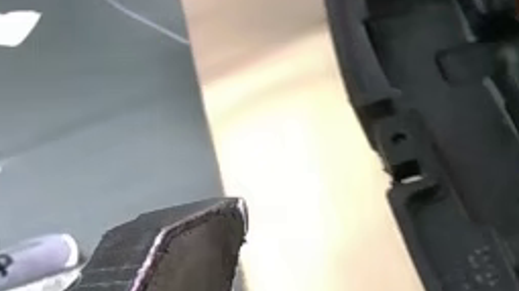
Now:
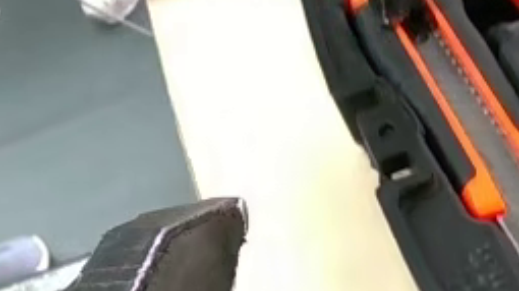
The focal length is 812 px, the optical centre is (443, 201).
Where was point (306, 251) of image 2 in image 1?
[321, 248]
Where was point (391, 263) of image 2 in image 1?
[399, 262]
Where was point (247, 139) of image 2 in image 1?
[272, 143]
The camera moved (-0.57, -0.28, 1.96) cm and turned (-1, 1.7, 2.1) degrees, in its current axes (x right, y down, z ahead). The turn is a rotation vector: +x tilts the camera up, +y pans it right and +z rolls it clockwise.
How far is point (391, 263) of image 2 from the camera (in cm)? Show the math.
Same point in image 1: (399, 262)
Lens distortion: small
Corrected for the turn = (399, 262) rotated by (1, -1.7, -2.1) degrees = (377, 250)
Disparity in x = 377 − 391 = -14 px
Pixels from centre = 377 − 443 = -66 px
Depth = (focal length × move right − pixels from centre × move ahead) / disparity = (812 × (-0.57) − (-66) × 1.96) / (-14) = (-462.84 − (-129.36)) / (-14) = -333.48 / (-14) = 23.8 cm
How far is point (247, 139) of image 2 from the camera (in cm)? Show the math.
Same point in image 1: (272, 143)
Lens distortion: small
Corrected for the turn = (272, 143) rotated by (1, -1.7, -2.1) degrees = (244, 135)
Disparity in y = 135 − 139 = -4 px, too small to triangulate
Depth by eye ≈ 26.3 cm
